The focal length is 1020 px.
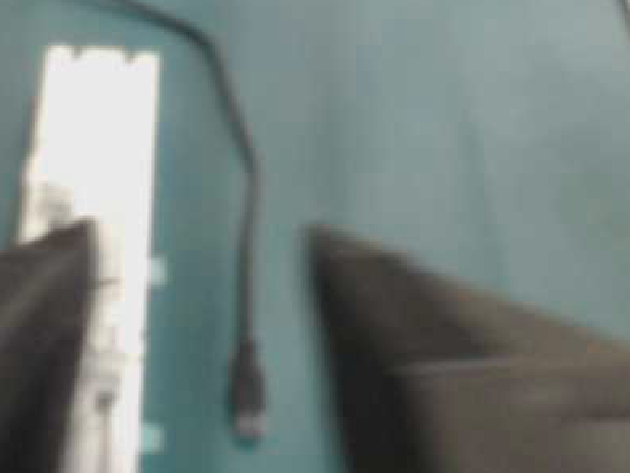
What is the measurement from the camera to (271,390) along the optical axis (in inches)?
19.09

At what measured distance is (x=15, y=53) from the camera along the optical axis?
0.591 metres

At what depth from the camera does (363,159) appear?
59.0 cm

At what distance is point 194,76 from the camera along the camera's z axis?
1.987 feet

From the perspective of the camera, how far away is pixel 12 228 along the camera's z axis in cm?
51.3

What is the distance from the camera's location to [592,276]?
0.567 m

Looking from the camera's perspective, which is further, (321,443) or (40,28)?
(40,28)

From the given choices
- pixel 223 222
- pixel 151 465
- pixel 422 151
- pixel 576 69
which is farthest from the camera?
pixel 576 69

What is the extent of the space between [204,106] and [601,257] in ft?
0.784

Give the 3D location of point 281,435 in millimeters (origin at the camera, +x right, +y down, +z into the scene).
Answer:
(-16, 91, 471)

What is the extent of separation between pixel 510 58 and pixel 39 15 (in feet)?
0.993

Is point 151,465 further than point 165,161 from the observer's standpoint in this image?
No

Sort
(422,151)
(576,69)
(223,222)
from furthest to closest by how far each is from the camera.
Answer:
1. (576,69)
2. (422,151)
3. (223,222)

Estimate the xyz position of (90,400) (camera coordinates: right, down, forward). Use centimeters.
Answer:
(-9.9, 7.2, 44.6)

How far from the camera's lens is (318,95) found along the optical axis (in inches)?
24.21

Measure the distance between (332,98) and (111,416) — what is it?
0.837ft

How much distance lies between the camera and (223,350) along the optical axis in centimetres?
49.3

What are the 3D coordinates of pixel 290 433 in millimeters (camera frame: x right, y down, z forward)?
(-11, 90, 473)

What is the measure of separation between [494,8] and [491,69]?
0.064 m

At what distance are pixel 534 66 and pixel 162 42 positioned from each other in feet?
0.790

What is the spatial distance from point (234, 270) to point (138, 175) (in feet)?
0.237

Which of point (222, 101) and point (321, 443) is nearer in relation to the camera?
point (321, 443)

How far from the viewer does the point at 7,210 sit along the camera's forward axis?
52.0 cm
